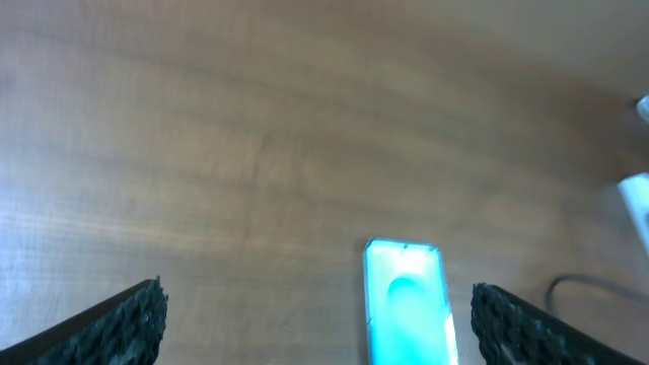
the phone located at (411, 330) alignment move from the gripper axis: 6.6 cm to the right / 13.6 cm down
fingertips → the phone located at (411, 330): 18.3 cm
